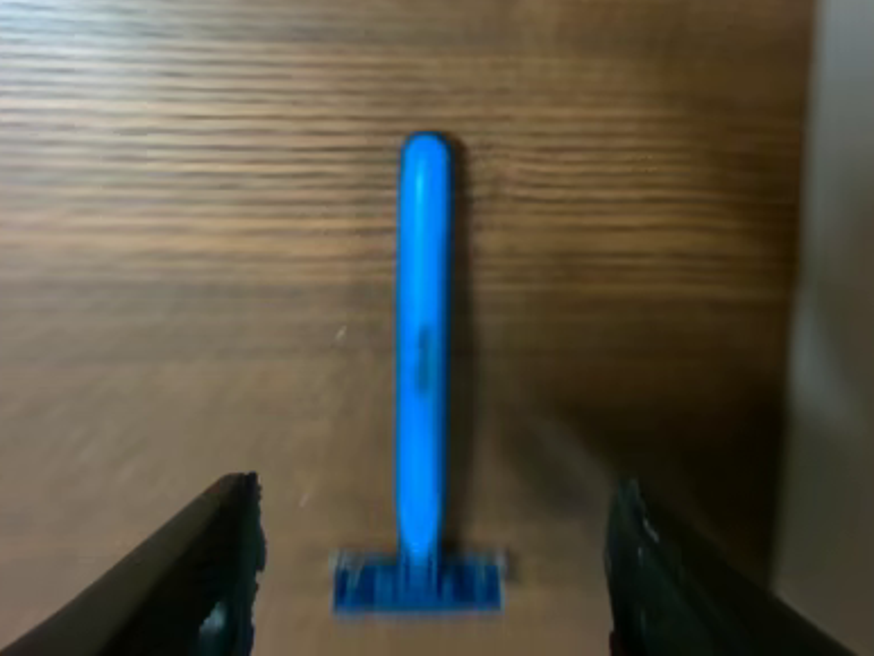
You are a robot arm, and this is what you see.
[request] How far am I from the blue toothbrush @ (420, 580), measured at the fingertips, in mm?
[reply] Around 88 millimetres
